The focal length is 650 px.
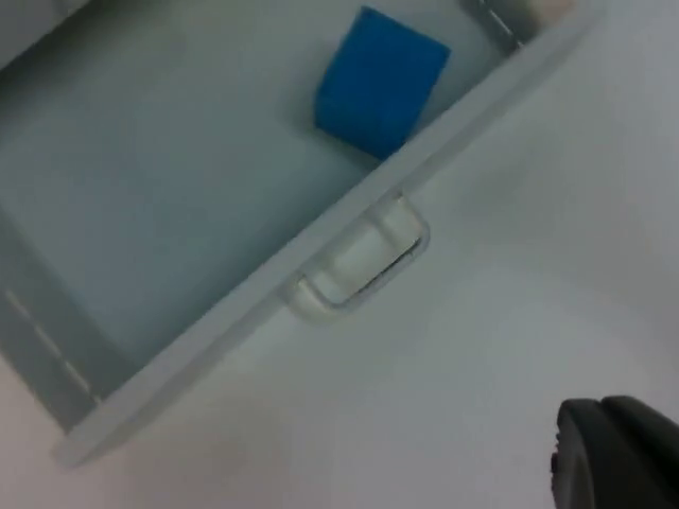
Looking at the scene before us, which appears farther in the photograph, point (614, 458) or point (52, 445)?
point (52, 445)

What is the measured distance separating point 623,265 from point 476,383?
101 mm

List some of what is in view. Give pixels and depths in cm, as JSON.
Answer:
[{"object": "block", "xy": [380, 82], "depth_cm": 32.8}, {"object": "handle", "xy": [388, 277], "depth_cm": 35.5}]

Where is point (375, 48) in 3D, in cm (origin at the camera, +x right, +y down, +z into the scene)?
(1.6, -11.1, 33.2)

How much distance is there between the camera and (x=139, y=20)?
372 millimetres

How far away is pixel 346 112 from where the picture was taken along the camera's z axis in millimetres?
331

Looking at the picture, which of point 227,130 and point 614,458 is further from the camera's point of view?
point 227,130

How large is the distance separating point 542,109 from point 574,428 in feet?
1.00

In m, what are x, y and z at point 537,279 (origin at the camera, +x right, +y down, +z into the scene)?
(0.104, 0.007, 0.350)

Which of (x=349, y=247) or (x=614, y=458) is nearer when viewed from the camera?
(x=614, y=458)

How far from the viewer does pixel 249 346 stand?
0.35 meters

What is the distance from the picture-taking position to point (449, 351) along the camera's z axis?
0.34m

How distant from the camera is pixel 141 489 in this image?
1.105ft

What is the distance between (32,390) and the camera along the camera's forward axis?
0.35 m

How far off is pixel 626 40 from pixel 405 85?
0.15m

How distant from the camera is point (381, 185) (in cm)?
29.5

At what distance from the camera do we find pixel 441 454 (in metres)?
0.33

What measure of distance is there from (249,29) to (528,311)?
0.23m
